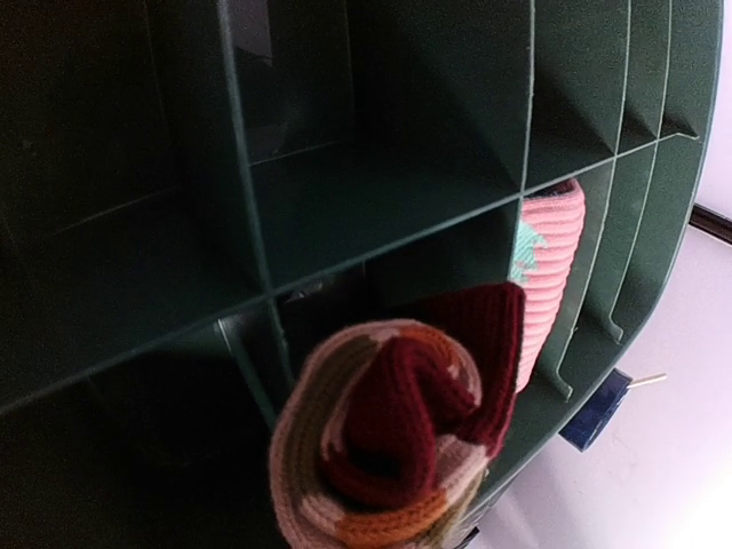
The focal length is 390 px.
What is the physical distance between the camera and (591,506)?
20.94 inches

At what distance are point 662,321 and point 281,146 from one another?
2.255ft

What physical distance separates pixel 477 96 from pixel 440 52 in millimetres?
17

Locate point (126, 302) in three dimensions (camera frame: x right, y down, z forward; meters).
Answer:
(-0.045, 0.005, 0.068)

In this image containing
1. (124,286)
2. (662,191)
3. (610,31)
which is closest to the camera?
(124,286)

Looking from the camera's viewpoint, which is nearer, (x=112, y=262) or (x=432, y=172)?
(x=112, y=262)

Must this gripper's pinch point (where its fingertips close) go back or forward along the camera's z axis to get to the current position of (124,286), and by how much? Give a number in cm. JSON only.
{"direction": "back", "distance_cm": 2.1}

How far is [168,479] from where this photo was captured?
4.95 inches

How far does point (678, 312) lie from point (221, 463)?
27.51 inches

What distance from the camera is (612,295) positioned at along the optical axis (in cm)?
19.0

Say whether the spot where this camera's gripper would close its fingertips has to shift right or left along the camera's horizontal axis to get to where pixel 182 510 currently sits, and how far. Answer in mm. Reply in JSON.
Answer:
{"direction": "left", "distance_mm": 65}

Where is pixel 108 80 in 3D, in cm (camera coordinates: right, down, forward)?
(-6.5, -5.1, 8.0)

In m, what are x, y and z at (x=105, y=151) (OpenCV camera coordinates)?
(-0.068, -0.034, 0.088)

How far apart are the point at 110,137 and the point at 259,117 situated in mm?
44

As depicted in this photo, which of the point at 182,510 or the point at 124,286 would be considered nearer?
the point at 124,286

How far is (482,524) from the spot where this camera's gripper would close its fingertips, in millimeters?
784

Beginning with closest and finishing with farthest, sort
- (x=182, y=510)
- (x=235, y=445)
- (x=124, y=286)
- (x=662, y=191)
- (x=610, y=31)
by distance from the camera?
(x=124, y=286) → (x=610, y=31) → (x=182, y=510) → (x=235, y=445) → (x=662, y=191)

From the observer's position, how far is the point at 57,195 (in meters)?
0.08

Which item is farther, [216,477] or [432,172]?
[216,477]

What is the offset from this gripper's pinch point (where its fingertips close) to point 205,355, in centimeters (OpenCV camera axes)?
(-5.6, -2.6, 3.9)

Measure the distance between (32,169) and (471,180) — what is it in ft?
0.39

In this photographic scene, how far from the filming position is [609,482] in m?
0.52

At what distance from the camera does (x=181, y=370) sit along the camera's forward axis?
0.420ft

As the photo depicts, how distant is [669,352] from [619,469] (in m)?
0.22

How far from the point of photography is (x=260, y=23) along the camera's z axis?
95 mm

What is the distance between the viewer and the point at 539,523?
0.59 metres

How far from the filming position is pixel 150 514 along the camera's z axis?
0.10m
